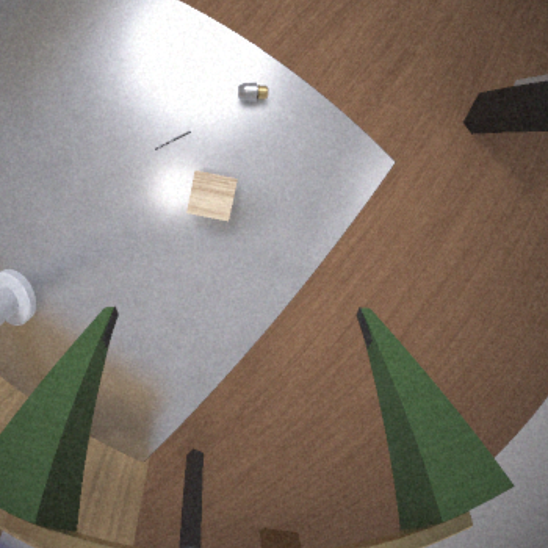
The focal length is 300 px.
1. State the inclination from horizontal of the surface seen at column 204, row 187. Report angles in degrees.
0°
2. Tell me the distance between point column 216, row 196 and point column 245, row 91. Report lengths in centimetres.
13 cm
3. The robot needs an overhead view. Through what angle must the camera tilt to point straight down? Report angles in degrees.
21°
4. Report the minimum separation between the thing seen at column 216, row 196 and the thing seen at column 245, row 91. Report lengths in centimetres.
10 cm
